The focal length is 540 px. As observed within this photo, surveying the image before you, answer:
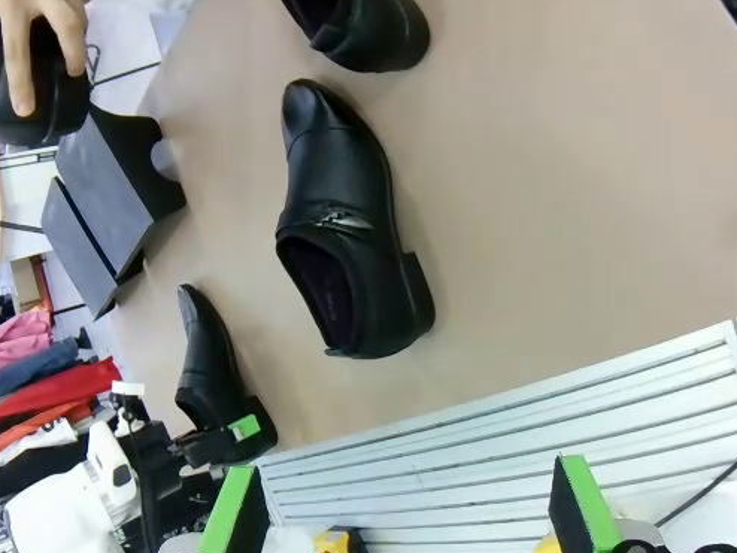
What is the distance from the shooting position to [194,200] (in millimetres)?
737

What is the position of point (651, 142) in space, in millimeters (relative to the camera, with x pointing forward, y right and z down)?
(313, 182, -91)

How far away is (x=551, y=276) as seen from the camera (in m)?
0.389

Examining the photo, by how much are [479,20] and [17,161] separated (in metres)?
3.525

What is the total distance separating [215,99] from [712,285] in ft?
1.924

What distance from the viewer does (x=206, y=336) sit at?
729mm

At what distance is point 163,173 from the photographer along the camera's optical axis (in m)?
0.764

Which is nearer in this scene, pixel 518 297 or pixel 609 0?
pixel 609 0

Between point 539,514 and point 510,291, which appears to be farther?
point 539,514

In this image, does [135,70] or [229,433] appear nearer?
[229,433]

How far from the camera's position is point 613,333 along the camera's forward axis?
1.182 ft

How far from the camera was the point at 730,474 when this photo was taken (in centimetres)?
41.6

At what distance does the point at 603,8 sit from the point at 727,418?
37.9 centimetres

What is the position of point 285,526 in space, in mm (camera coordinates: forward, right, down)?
(1077, -185, 537)

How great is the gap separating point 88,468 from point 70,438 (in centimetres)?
155.3

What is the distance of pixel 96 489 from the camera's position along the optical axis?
51.5 centimetres

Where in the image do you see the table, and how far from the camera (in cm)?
(594, 176), 34.8 cm

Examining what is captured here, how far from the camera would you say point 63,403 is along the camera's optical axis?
187.6 centimetres
